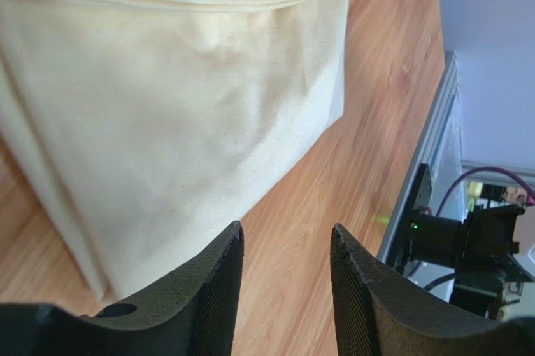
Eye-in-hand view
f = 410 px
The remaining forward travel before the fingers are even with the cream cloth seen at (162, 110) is 2.0in.
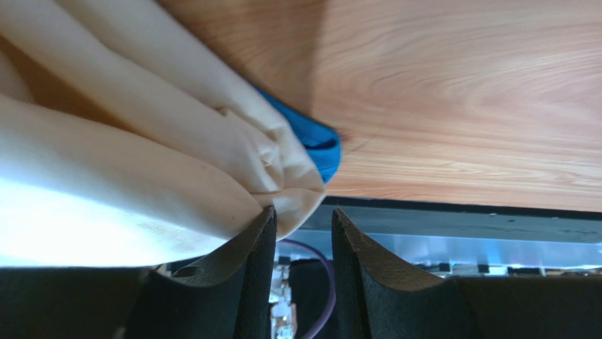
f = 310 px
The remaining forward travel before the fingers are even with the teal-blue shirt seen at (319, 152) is 1.5in.
